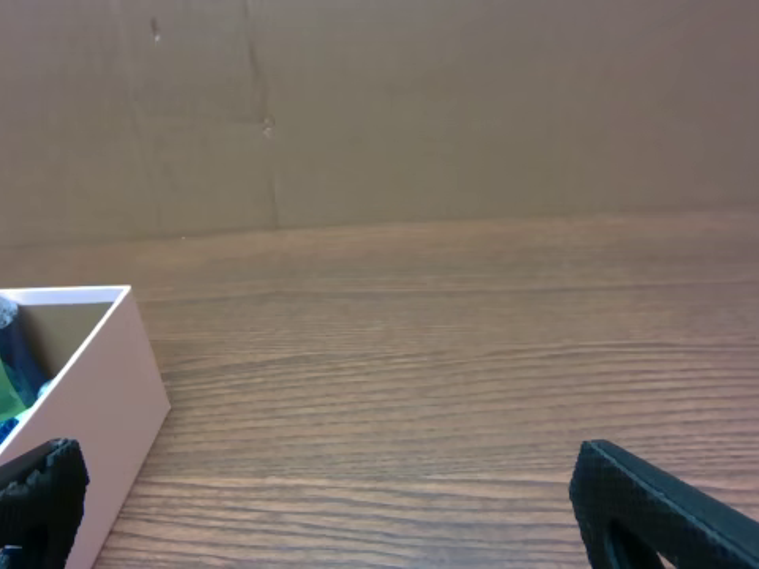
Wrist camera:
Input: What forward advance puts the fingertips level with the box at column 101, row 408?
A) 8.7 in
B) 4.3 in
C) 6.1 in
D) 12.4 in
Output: C) 6.1 in
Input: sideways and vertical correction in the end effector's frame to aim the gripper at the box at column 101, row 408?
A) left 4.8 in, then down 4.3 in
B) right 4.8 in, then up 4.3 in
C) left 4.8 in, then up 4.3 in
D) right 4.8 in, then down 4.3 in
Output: A) left 4.8 in, then down 4.3 in
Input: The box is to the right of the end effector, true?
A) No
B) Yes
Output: A) No
